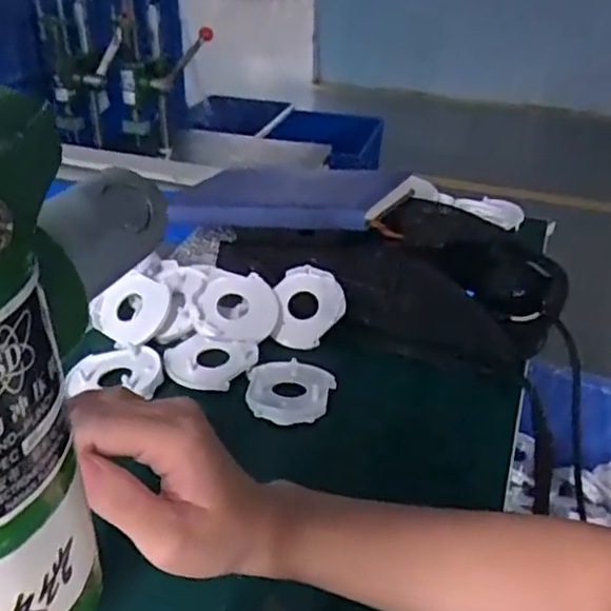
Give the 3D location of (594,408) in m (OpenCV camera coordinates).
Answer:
(0.357, 0.127, 0.809)

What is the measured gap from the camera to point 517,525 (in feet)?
1.088

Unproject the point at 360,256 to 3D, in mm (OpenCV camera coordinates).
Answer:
(46, -41, 543)

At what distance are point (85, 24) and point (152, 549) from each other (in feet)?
4.645

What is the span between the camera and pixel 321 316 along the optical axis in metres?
0.542

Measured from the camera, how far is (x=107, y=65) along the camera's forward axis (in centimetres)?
143.3

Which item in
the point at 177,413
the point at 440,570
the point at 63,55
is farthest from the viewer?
the point at 63,55

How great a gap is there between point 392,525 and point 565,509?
57.7 centimetres

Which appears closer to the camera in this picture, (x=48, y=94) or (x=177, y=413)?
(x=177, y=413)

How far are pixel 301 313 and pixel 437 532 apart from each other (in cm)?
25.9

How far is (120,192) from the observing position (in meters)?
0.171

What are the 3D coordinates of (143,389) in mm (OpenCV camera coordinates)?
(-116, 60, 471)

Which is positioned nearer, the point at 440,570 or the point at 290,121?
the point at 440,570

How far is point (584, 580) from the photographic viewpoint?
318mm

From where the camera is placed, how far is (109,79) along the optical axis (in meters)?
1.457

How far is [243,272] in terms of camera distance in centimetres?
58.6

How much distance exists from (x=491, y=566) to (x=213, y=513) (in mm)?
143

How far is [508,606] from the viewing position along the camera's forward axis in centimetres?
31.2

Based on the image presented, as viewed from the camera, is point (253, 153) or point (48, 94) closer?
point (48, 94)

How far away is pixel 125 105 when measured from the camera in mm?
1474

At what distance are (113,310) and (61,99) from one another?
111.9 cm

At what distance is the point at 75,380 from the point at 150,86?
1.104 m

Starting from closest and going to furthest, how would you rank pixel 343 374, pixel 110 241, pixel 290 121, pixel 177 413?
pixel 110 241 < pixel 177 413 < pixel 343 374 < pixel 290 121
